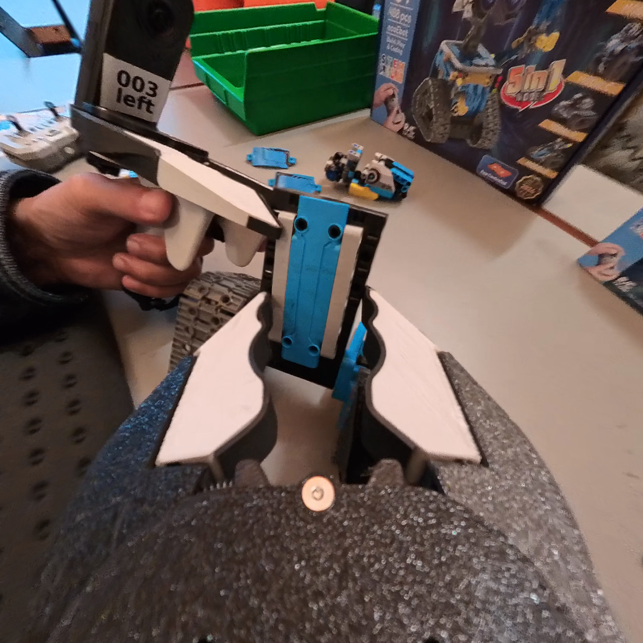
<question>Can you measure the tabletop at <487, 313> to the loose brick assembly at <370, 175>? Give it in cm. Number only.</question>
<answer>21.2</answer>
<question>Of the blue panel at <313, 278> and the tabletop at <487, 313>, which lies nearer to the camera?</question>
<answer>blue panel</answer>
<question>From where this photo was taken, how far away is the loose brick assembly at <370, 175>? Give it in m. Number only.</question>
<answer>0.334</answer>
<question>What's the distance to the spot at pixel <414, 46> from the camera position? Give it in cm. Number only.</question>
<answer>36.5</answer>
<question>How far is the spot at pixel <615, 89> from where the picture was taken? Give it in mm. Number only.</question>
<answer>255</answer>
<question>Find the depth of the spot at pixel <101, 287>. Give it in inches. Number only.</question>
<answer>8.3</answer>
